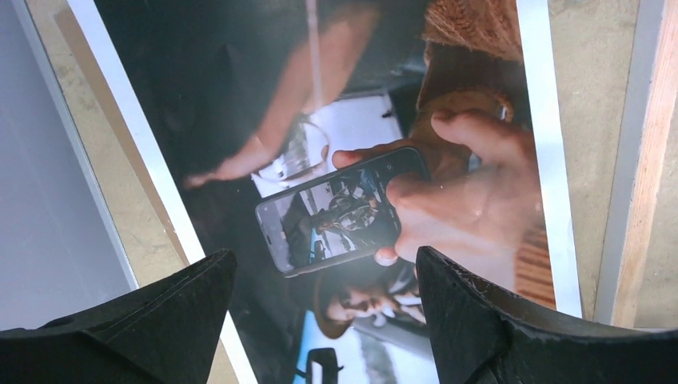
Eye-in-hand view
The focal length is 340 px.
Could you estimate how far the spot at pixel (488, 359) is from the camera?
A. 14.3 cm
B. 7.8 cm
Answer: B. 7.8 cm
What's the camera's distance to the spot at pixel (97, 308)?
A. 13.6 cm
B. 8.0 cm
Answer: B. 8.0 cm
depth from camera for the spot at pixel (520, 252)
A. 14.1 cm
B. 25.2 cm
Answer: B. 25.2 cm
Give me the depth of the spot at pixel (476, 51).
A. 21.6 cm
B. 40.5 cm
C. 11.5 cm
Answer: A. 21.6 cm
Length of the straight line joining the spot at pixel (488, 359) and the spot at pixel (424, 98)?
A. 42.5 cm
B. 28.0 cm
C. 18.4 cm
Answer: C. 18.4 cm
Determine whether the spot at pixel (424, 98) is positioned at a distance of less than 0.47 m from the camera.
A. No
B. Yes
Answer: B. Yes
